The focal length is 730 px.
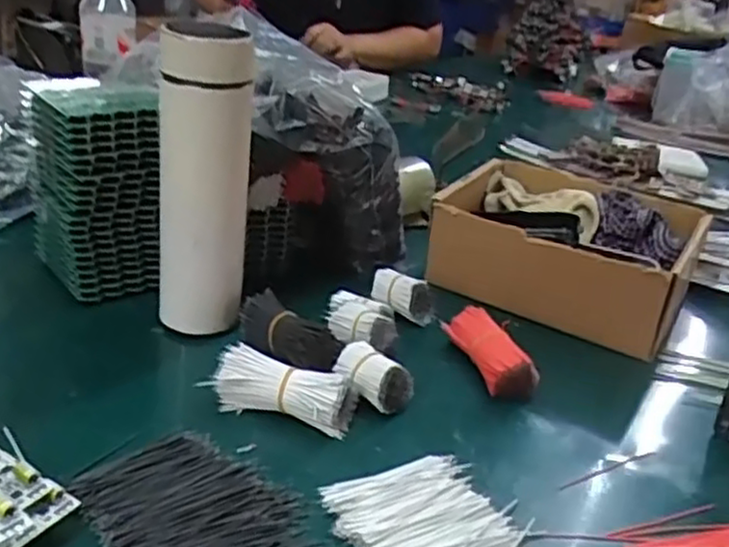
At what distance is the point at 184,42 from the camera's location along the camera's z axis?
450 mm

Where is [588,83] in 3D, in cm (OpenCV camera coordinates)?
(53.6, -45.4, 175.0)

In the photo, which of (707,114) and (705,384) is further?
(707,114)

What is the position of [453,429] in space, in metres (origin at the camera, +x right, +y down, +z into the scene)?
(0.060, 0.105, 0.491)

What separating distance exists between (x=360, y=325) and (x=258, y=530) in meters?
0.197

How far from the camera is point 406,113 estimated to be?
1.353m

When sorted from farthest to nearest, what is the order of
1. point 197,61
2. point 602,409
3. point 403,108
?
point 403,108, point 602,409, point 197,61

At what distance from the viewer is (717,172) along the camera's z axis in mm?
1175

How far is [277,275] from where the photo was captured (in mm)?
668

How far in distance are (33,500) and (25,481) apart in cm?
1.2

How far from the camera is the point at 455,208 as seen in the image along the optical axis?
62.6 centimetres

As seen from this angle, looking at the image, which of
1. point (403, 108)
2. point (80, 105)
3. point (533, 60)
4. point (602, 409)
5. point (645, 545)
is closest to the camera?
point (645, 545)

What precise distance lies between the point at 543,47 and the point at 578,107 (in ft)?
0.713

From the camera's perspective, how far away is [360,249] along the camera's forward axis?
64.6 cm

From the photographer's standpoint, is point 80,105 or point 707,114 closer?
point 80,105

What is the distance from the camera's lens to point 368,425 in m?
0.492

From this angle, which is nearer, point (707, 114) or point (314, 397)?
point (314, 397)

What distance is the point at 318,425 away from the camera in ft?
1.551

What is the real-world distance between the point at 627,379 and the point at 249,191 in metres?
0.339

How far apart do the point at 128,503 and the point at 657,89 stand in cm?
153.3

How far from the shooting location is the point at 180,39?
450 millimetres

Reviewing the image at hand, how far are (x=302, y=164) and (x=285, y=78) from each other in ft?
0.261

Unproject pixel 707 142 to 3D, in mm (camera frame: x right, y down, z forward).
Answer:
(616, -236, 1319)
